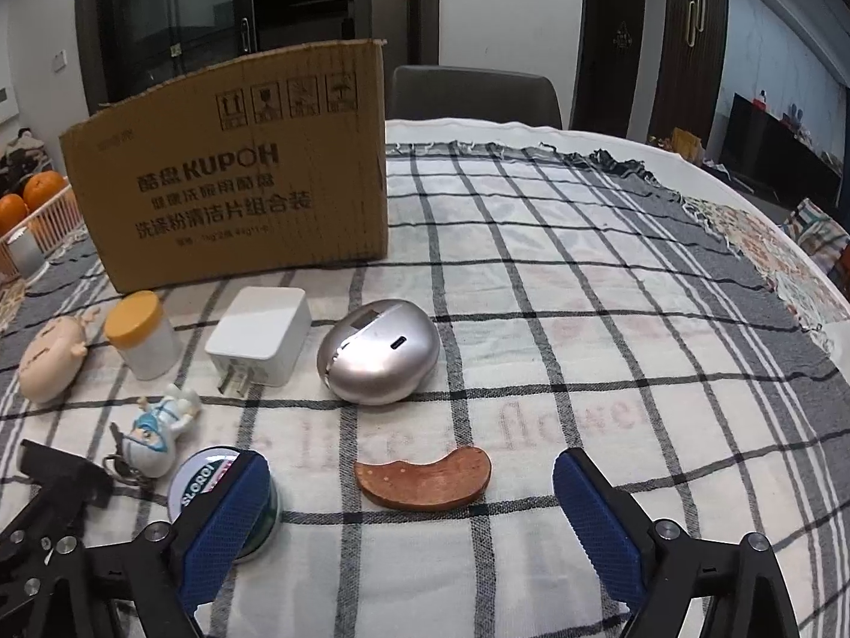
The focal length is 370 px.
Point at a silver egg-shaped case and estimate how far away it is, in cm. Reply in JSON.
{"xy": [381, 350], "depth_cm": 16.2}
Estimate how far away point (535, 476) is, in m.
0.15
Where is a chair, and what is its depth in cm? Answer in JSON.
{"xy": [474, 98], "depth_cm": 61.6}
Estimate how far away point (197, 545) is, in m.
0.06
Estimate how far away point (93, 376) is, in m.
0.18
